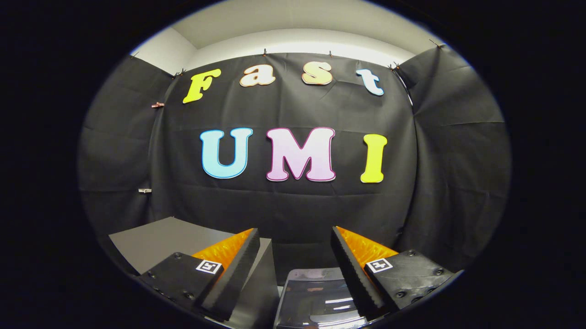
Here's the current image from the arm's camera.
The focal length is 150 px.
Q: Say the depth of the point at x=178, y=108. Report lengths in m. No need to be exact.
A: 0.73
Q: I need to know if the point at x=249, y=224 is closer than 0.37 m to the camera.
A: No
Q: Depth reading at the point at x=330, y=154, in m? No need to be exact.
A: 0.75
